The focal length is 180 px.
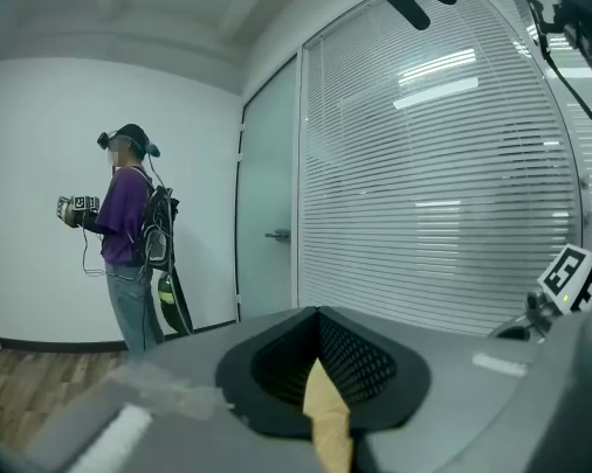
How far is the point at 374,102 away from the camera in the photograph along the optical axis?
55.1 centimetres

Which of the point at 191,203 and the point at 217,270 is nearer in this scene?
the point at 191,203

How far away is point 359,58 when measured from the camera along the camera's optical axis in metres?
0.56

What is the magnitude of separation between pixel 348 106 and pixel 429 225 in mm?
616

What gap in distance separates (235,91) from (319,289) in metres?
1.96

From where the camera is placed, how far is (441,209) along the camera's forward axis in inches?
17.08

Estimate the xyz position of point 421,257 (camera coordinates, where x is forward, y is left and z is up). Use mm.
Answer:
(490, -399, -76)

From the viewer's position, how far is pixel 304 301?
35.21 inches

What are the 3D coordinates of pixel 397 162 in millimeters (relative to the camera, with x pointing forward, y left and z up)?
(526, -354, 254)

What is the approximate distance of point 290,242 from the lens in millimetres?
958

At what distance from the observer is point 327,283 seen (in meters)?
0.79

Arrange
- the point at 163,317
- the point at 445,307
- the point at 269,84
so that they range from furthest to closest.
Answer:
the point at 163,317 > the point at 269,84 > the point at 445,307

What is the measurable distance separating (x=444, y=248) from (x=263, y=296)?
1.12m

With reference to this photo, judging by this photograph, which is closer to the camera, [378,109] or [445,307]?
[445,307]

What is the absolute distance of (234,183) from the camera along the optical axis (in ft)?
5.08

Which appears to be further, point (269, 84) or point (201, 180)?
point (201, 180)

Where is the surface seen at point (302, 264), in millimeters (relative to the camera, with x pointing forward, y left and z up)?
(891, -32, -142)

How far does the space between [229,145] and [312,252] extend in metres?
1.32

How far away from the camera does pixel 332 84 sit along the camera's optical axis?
2.264 ft

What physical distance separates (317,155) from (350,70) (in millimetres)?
467

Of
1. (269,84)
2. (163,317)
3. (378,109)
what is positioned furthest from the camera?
(163,317)

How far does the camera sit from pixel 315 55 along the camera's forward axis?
75.3 cm

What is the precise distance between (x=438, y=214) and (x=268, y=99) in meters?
1.38
